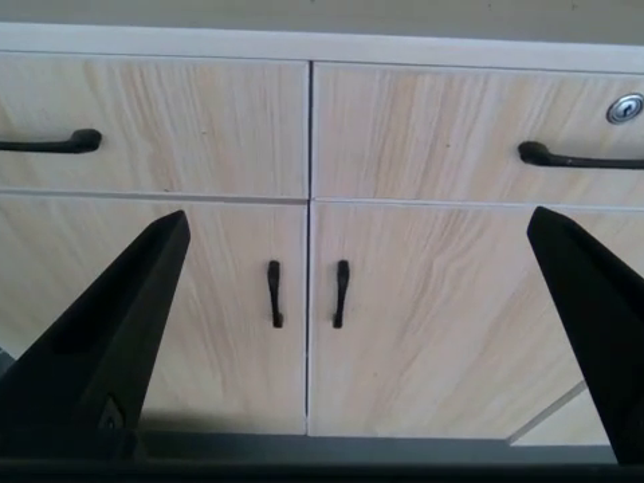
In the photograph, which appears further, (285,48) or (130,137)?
(130,137)

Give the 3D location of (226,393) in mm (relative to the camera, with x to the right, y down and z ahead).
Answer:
(-172, 275, 809)

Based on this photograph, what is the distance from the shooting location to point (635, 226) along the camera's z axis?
1.475 feet

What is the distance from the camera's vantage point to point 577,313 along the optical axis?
0.099 meters

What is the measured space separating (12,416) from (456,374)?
30.55 inches

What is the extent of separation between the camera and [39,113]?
0.336 metres

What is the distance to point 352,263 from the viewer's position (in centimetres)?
51.1

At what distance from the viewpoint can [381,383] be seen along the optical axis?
80.6 cm

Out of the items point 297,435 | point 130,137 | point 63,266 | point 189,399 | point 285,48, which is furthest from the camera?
point 297,435

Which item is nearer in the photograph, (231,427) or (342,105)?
(342,105)

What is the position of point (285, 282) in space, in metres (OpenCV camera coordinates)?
(-0.043, 0.049, 0.536)

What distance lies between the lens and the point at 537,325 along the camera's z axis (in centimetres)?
62.0

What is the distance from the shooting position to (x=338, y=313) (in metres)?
0.571

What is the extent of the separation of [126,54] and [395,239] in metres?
0.302

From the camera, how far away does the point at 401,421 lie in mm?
991

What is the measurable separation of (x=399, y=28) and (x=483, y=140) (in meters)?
0.121

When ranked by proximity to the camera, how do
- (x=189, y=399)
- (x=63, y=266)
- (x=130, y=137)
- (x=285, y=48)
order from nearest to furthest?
(x=285, y=48), (x=130, y=137), (x=63, y=266), (x=189, y=399)

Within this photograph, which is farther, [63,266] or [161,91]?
[63,266]

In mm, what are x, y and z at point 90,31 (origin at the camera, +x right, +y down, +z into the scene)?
(-148, -135, 289)

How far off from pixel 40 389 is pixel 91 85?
306 millimetres

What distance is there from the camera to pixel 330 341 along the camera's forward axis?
0.669 meters

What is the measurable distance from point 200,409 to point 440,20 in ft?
2.664

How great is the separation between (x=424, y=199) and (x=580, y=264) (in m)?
0.337
